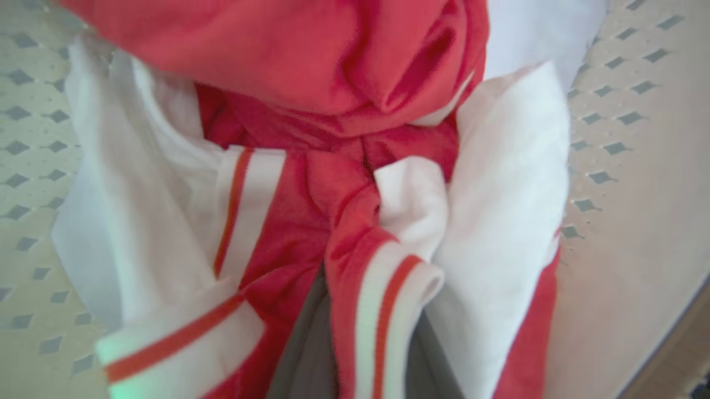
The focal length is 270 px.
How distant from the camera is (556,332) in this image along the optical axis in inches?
4.24

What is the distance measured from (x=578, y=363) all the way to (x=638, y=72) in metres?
0.118

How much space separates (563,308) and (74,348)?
7.91 inches

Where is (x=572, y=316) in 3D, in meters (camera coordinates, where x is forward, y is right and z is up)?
(0.104, 0.087, -0.042)

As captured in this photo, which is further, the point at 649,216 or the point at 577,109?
the point at 577,109

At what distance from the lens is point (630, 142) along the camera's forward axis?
0.329ft

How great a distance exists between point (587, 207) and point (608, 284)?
0.032 m

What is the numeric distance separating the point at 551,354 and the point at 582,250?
0.146 feet

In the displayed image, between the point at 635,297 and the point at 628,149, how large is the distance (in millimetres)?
57

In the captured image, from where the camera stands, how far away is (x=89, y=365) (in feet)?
0.342

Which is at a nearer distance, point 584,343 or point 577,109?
point 584,343

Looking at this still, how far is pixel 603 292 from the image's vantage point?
97 millimetres

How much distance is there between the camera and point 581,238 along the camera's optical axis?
10.9 cm

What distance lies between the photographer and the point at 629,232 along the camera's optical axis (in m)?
0.094

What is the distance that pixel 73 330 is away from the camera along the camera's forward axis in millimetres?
106

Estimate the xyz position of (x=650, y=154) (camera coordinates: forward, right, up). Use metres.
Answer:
(0.093, 0.108, 0.021)

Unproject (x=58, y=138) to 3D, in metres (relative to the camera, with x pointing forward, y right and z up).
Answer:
(0.103, -0.120, 0.030)

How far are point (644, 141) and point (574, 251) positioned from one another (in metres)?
0.049

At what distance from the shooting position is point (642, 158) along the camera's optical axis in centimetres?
9.5

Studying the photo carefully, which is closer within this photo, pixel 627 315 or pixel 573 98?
pixel 627 315

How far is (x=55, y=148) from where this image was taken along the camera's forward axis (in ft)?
0.340
